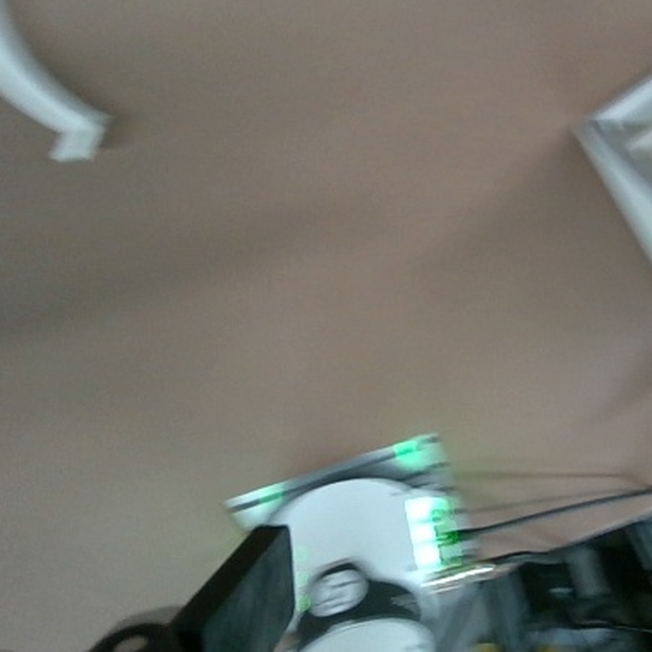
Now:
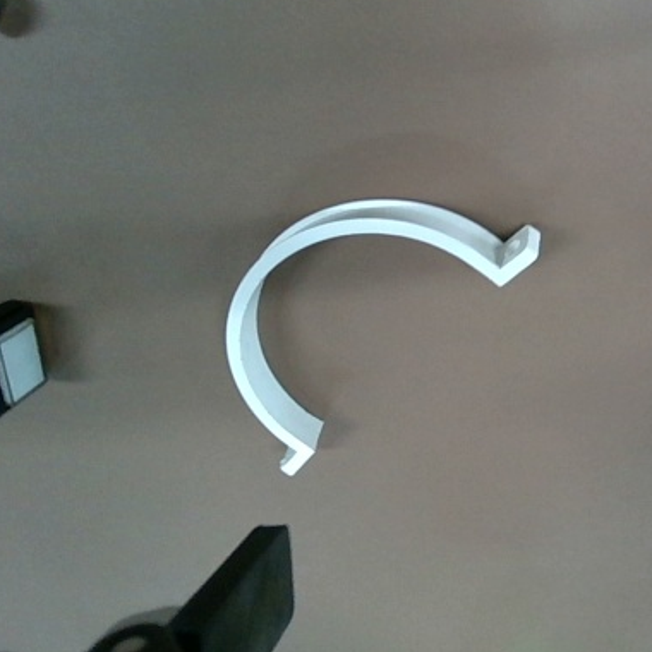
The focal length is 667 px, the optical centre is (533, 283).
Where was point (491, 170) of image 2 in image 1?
out of view
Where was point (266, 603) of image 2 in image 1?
on the gripper
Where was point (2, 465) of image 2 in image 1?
out of view
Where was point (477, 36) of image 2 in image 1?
out of view
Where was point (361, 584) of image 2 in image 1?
[188, 298]
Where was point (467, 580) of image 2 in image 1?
[285, 273]
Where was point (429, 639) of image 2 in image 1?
[273, 348]
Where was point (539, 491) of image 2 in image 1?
[317, 159]
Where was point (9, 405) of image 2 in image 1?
out of view
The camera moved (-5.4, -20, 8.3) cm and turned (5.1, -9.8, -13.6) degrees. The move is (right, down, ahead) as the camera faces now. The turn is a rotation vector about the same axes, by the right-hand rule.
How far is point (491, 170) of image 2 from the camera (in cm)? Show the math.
Same point in image 1: out of view, so can't triangulate
Depth ~ 31.1 cm
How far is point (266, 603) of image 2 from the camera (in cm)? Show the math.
Same point in image 1: it moves with the camera, so can't triangulate
Depth ~ 13.7 cm
